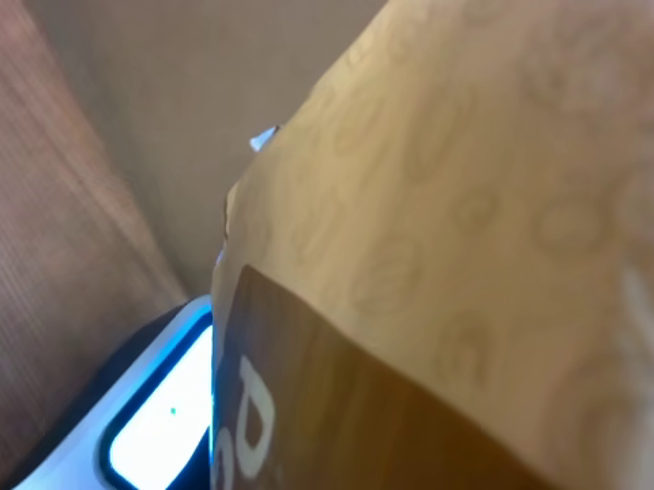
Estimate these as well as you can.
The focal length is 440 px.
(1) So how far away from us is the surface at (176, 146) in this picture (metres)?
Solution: Roughly 0.284 metres.
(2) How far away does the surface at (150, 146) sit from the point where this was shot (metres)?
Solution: Close to 0.294 metres.
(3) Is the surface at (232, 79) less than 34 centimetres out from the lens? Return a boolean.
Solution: true
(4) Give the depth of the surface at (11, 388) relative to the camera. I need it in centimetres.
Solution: Its depth is about 20.0 centimetres.
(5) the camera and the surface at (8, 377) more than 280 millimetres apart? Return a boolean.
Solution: false
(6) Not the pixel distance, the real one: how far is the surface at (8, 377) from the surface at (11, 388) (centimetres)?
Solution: ~0.5 centimetres
